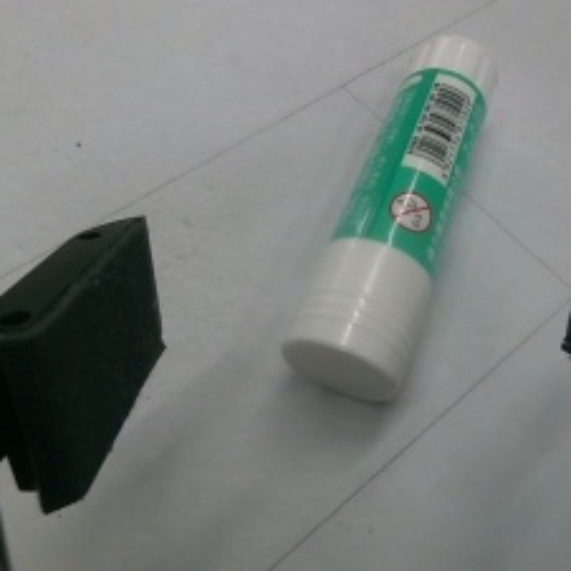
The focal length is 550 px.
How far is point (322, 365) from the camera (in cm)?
11.4
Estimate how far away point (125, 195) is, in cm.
14.8
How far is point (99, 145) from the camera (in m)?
0.155
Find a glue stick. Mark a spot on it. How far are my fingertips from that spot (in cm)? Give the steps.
Where the fingertips would meet: pixel (352, 279), depth ≈ 10.8 cm
Glue stick: pixel (360, 317), depth ≈ 10.8 cm
Ahead = object depth − fingertip depth = 10.8 − 10.8 = 0.0 cm
Right of the fingertips ≈ 0.1 cm
Down from the fingertips ≈ 0.7 cm
Distance = √(ahead² + right² + down²) = √(0.0² + 0.1² + 0.7²) = 0.7 cm
